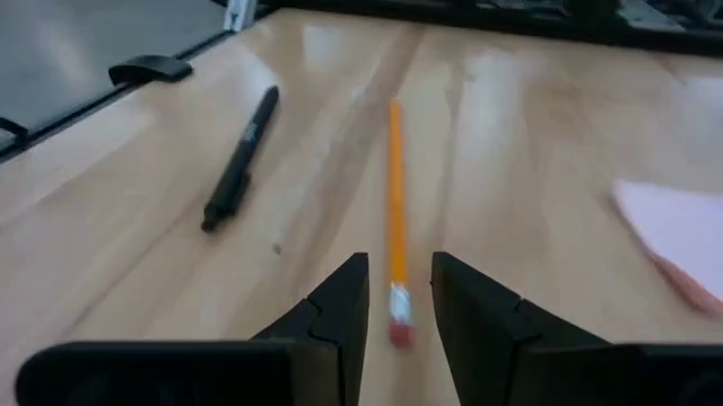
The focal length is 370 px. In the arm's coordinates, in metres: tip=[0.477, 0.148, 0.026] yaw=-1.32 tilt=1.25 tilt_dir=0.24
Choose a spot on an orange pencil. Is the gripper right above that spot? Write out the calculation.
Orange pencil: at (400, 306)
Going straight down, the gripper lands at: (391, 323)
Offset right in the picture ≈ 0.003 m
Offset up in the picture ≈ 0.005 m
Picture right, in the arm's axes = (cos(yaw), sin(yaw)) = (cos(-1.32), sin(-1.32)) = (0.248, -0.969)
Picture up, in the arm's axes = (-sin(yaw), cos(yaw)) = (0.969, 0.248)
Move = offset right * picture right + offset up * picture up = 0.003 * (0.248, -0.969) + 0.005 * (0.969, 0.248) = (0.006, -0.002) m
Goal = tip + move = (0.477, 0.148) + (0.006, -0.002) = (0.483, 0.146) m
Length of the move = sqrt(0.006^2 + (-0.002)^2) = 0.006 m
Lined up (within 0.02 m)? 0.006 < 0.02, so yes
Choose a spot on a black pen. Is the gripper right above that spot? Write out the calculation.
Black pen: at (221, 206)
Going straight down, the gripper lands at: (391, 323)
Offset right in the picture ≈ -0.073 m
Offset up in the picture ≈ 0.052 m
Picture right, in the arm's axes = (cos(yaw), sin(yaw)) = (cos(-1.32), sin(-1.32)) = (0.248, -0.969)
Picture up, in the arm's axes = (-sin(yaw), cos(yaw)) = (0.969, 0.248)
Move = offset right * picture right + offset up * picture up = -0.073 * (0.248, -0.969) + 0.052 * (0.969, 0.248) = (0.032, 0.084) m
Goal = tip + move = (0.477, 0.148) + (0.032, 0.084) = (0.509, 0.232) m
Length of the move = sqrt(0.032^2 + 0.084^2) = 0.090 m
Lined up (within 0.02 m)? 0.090 >= 0.02, so no
